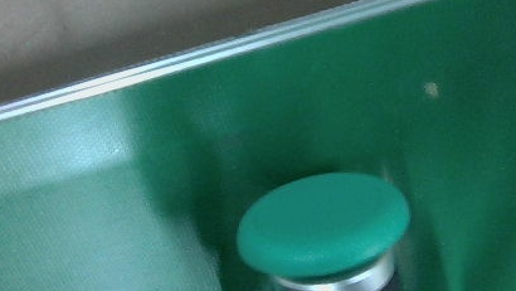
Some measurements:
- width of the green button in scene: 0.03 meters
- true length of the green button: 0.04 meters
